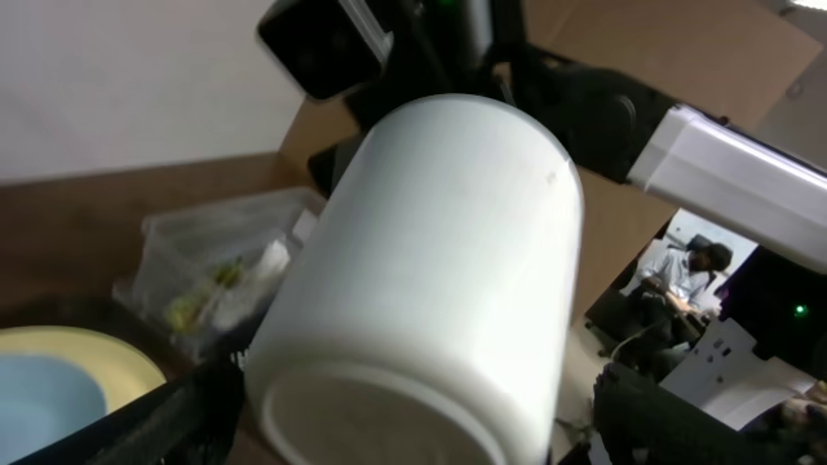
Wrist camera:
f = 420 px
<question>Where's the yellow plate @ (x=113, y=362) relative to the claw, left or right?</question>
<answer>left</answer>
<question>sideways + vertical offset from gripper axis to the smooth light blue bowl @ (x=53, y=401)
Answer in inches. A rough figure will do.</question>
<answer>left 11, down 8</answer>
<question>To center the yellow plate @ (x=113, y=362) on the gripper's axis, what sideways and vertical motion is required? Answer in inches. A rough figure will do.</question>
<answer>left 11, down 8</answer>
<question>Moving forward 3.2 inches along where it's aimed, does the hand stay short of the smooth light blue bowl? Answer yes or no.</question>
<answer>yes</answer>
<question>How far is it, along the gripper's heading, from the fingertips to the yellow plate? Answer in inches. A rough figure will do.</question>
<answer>9</answer>
